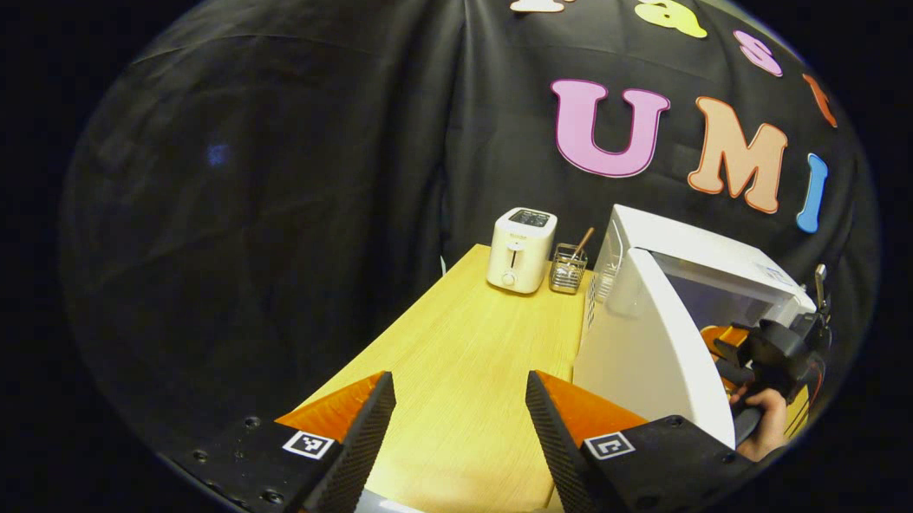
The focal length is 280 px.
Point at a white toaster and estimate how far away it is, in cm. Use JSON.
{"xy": [521, 237], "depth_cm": 53.7}
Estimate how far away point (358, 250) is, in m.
0.562
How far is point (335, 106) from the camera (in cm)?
40.8
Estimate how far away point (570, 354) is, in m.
0.425
